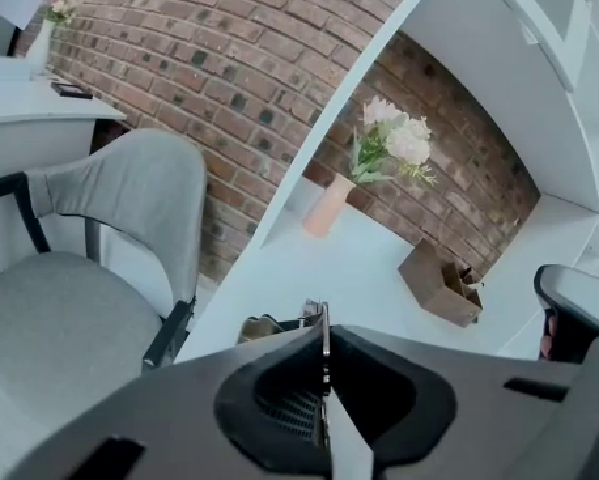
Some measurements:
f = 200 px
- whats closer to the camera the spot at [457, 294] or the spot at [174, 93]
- the spot at [457, 294]
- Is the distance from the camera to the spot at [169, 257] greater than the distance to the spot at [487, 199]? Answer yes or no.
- no
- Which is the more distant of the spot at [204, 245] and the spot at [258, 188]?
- the spot at [204, 245]
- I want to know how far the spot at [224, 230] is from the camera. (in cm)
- 60.3 cm
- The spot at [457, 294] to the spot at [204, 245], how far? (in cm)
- 72.0 cm
